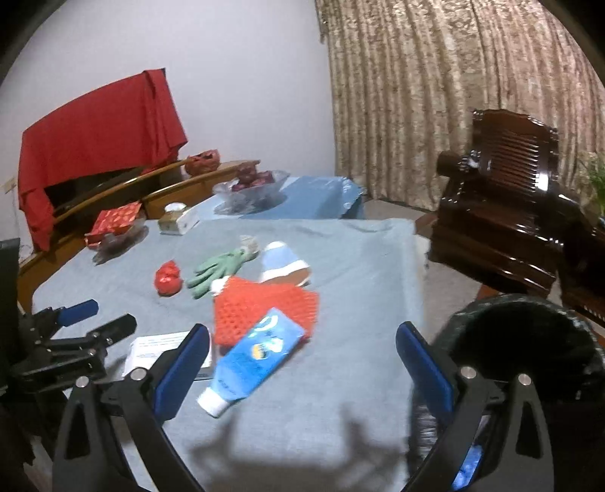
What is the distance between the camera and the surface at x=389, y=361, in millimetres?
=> About 217 mm from the camera.
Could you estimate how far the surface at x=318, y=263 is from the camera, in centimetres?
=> Somewhere near 40.9 cm.
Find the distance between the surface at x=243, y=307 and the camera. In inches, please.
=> 10.1 in, roughly.
